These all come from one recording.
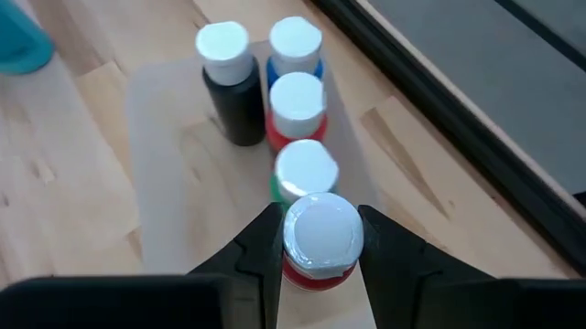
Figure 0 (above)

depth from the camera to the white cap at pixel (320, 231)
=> roughly 9.2 cm
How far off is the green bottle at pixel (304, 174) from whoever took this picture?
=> roughly 11.2 cm
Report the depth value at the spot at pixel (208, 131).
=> roughly 24.5 cm
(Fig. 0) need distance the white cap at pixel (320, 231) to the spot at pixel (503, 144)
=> roughly 20.6 cm
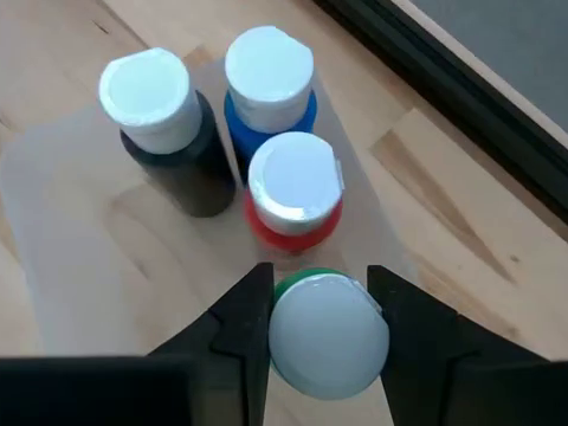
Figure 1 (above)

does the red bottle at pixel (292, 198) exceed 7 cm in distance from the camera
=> yes
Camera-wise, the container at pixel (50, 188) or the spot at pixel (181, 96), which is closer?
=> the spot at pixel (181, 96)
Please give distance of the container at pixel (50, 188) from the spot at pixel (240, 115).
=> roughly 14.4 cm
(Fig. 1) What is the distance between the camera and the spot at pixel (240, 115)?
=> roughly 12.5 cm
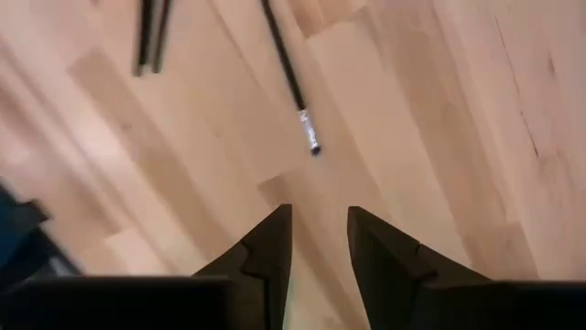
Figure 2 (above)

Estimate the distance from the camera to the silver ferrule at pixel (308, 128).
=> roughly 22.5 cm
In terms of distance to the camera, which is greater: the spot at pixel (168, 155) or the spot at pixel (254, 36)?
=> the spot at pixel (168, 155)
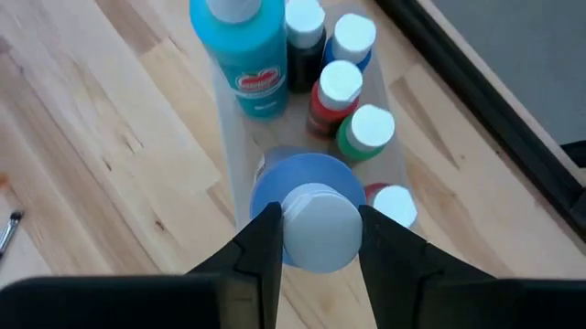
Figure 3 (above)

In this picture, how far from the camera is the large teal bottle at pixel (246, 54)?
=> roughly 15.5 cm
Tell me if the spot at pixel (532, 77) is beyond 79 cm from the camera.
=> yes
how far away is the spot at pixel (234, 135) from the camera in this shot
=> roughly 28.5 cm
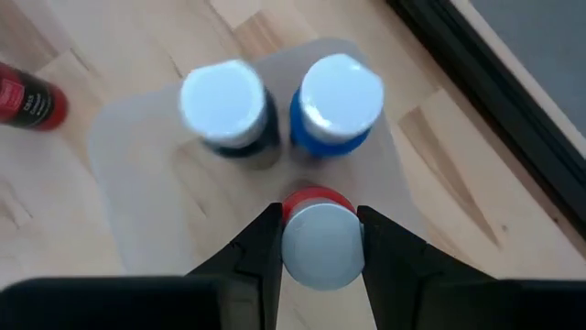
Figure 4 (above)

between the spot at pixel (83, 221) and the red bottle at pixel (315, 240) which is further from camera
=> the spot at pixel (83, 221)
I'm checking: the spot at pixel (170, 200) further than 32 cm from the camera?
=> no
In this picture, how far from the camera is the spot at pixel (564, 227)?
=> roughly 19.5 cm
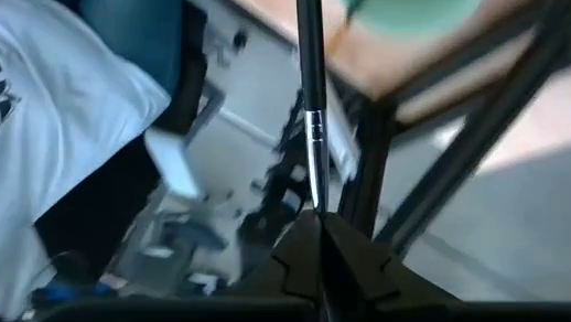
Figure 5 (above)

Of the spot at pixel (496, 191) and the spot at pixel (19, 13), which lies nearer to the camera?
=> the spot at pixel (19, 13)
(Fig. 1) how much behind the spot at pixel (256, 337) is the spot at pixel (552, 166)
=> roughly 12.8 cm
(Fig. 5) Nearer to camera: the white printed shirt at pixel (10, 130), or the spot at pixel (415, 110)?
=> the spot at pixel (415, 110)
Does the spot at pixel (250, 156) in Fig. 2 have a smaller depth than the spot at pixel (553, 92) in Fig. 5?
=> yes
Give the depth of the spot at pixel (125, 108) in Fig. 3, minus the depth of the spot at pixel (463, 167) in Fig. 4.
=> 9.1 cm
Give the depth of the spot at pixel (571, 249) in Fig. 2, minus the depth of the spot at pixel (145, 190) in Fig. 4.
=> 3.8 cm
